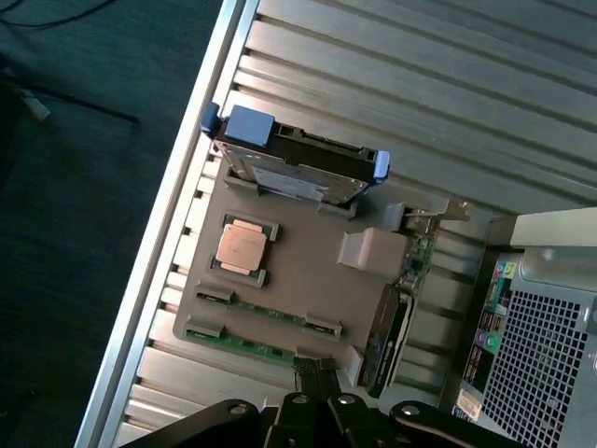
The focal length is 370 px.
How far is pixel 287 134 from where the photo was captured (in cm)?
23.0

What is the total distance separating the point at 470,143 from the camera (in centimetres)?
39.3

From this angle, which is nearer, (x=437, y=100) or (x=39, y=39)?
(x=437, y=100)

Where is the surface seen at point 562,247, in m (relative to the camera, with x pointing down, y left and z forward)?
(0.014, -0.197, 0.271)

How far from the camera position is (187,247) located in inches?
14.91

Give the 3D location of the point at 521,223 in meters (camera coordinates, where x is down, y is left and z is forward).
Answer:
(-0.004, -0.199, 0.323)

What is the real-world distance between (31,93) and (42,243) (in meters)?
0.506

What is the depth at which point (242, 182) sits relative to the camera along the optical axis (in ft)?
1.109

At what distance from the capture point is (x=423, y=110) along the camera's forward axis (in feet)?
1.290

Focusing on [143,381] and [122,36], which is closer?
[143,381]

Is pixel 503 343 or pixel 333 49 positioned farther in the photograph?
pixel 333 49

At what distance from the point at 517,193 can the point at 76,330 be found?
1304mm

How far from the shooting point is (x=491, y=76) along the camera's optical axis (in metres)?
0.397

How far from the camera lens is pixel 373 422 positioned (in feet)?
0.304

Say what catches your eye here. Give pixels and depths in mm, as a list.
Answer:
- grey holder (308,281): 372 mm
- ram (244,346): 350 mm

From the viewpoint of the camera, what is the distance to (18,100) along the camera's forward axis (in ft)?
4.064

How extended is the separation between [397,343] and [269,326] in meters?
0.131

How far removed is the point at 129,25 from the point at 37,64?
340mm
